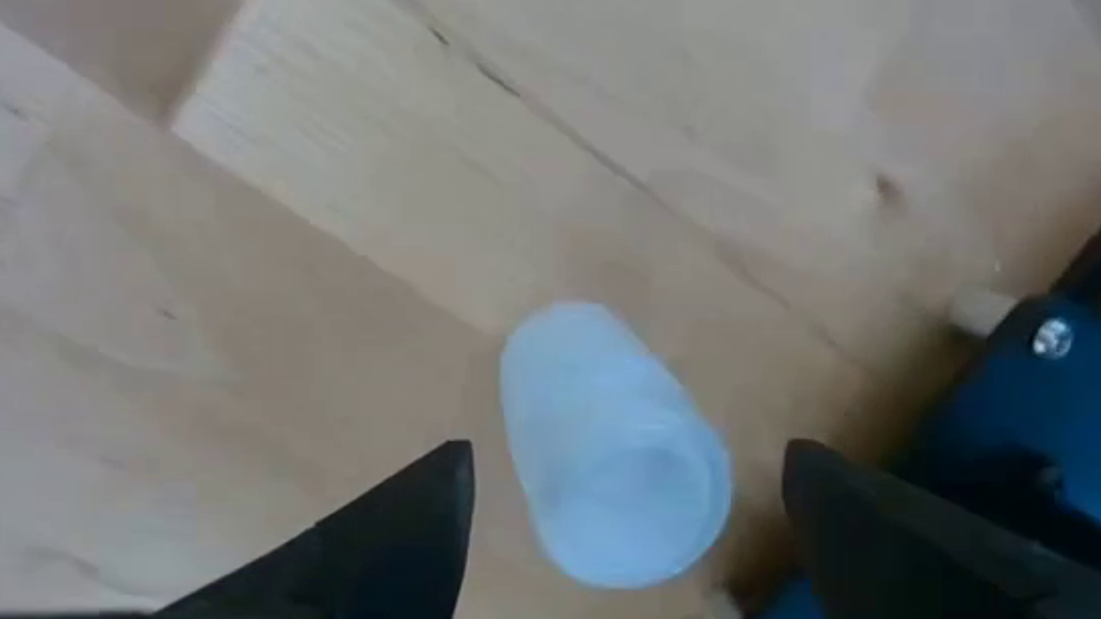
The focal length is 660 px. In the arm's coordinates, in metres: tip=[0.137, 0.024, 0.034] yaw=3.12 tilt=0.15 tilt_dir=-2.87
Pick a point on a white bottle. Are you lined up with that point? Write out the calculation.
White bottle: at (622, 464)
Spot straight below the gripper: (648, 468)
Error right in the image ≈ -0.006 m
Error up in the image ≈ 0.007 m
Image right, in the arm's axes = (cos(yaw), sin(yaw)) = (cos(3.12), sin(3.12)) = (-1.000, 0.022)
Image up, in the arm's axes = (-sin(yaw), cos(yaw)) = (-0.022, -1.000)
Move = error right × image right + error up × image up = -0.006 × (-1.000, 0.022) + 0.007 × (-0.022, -1.000) = (0.006, -0.007) m
Goal = tip + move = (0.137, 0.024) + (0.006, -0.007) = (0.143, 0.017) m
Length of the move = √(0.006² + (-0.007)²) = 0.009 m
Lined up (within 0.02 m)? 0.009 < 0.02, so yes
